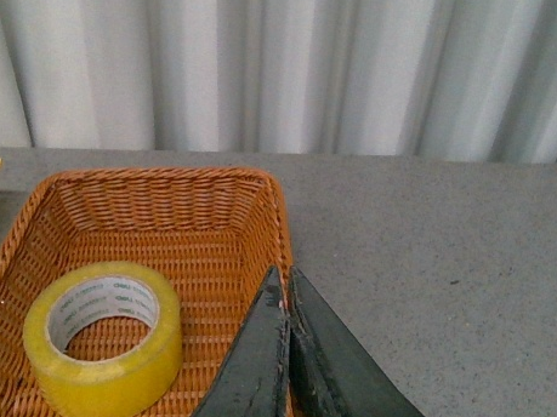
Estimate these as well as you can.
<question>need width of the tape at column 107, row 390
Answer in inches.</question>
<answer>4.0 in</answer>
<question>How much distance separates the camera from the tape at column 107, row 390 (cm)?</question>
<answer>31.2 cm</answer>
